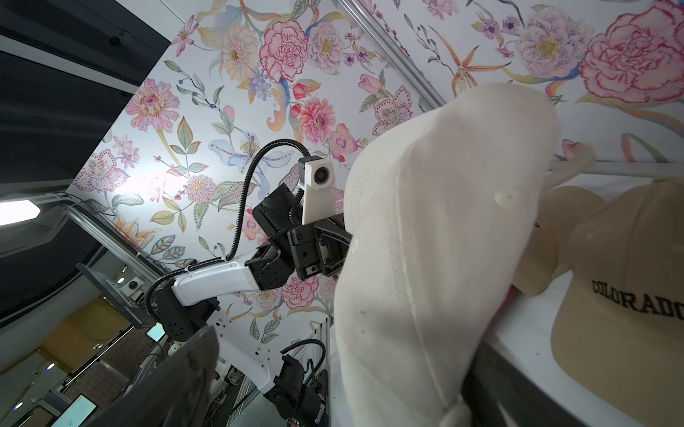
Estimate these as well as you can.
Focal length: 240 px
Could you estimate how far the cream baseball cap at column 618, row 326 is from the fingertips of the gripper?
363 mm in a straight line.
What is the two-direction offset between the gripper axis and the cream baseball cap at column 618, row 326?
It's 312 mm to the right and 142 mm down in the gripper's frame.
